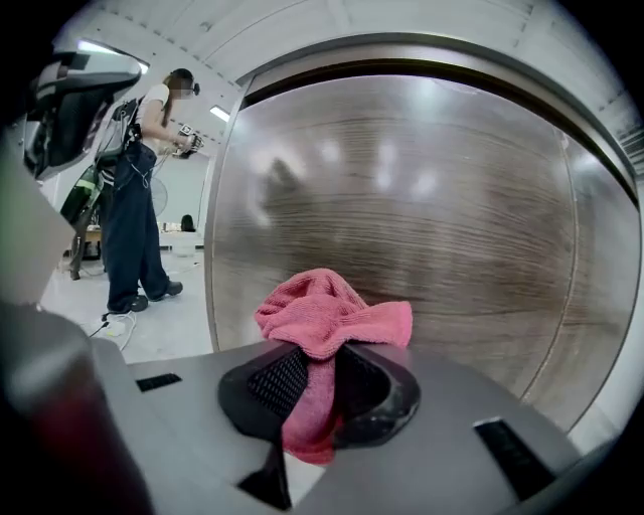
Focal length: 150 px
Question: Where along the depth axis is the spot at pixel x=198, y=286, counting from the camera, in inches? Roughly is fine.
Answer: 45in.

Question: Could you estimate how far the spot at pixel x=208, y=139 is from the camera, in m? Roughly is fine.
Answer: Approximately 2.64m.

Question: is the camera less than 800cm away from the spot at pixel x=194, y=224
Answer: yes

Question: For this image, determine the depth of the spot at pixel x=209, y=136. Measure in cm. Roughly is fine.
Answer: Looks like 254cm.

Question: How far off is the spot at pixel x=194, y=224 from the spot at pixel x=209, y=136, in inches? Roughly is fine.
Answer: I'd say 89in.

